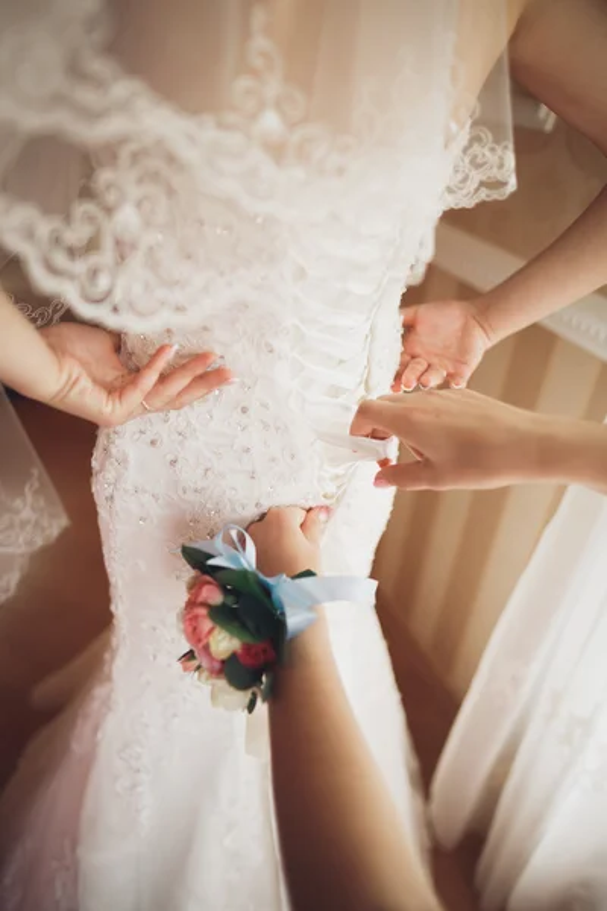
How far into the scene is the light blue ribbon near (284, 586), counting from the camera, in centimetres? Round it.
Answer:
77 centimeters
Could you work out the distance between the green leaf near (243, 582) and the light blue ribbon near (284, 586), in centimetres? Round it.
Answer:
3 centimeters
